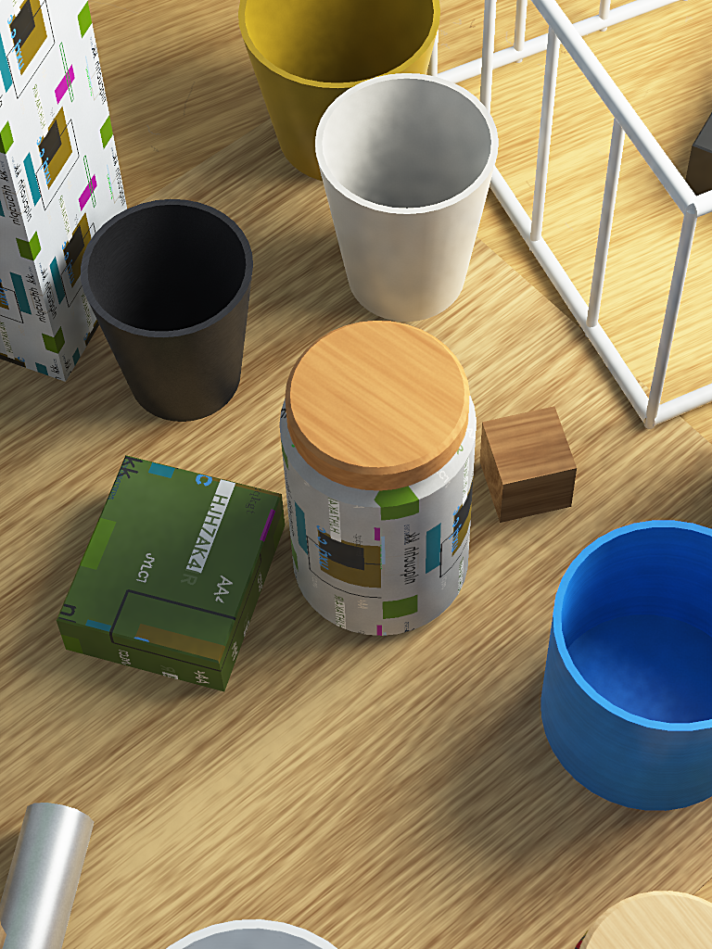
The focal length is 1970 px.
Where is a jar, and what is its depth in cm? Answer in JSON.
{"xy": [378, 475], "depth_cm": 70.6}
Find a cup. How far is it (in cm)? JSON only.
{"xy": [406, 167], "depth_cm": 89.1}
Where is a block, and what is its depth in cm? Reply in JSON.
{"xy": [527, 463], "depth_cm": 81.9}
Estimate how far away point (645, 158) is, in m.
0.751
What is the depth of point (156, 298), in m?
0.873
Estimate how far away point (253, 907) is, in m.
0.756
